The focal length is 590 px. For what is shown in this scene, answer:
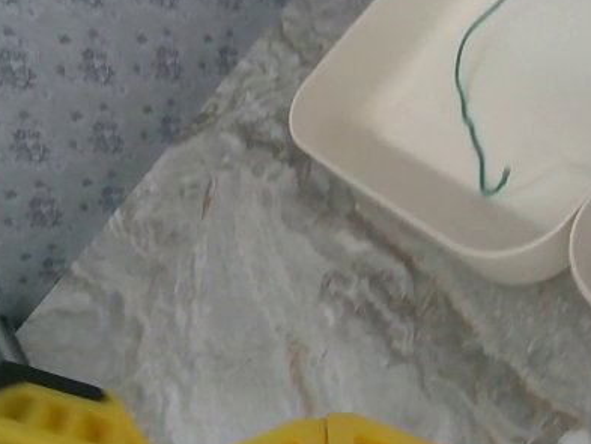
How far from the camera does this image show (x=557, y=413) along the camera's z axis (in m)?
0.352

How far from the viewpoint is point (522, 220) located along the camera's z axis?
41.7cm

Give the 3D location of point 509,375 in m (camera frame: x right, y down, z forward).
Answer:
(0.139, 0.100, 0.377)

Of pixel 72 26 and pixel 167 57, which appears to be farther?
pixel 167 57

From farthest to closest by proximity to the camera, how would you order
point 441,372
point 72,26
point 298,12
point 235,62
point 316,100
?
point 235,62 > point 298,12 > point 72,26 > point 316,100 > point 441,372

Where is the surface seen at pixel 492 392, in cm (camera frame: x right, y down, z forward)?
(12.9, 11.1, 37.8)

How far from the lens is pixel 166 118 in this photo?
0.749m

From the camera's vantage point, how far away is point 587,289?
306 mm

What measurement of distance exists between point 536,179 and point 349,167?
0.498ft

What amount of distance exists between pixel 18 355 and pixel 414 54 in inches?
20.90

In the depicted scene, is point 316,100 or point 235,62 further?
point 235,62

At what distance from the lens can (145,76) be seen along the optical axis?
0.707m

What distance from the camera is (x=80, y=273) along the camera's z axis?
66.8 centimetres

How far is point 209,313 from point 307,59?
28.9 cm

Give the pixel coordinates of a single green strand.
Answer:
(459,86)

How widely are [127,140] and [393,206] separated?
1.460ft

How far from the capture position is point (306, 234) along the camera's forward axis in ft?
1.712

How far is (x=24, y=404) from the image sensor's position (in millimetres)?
187
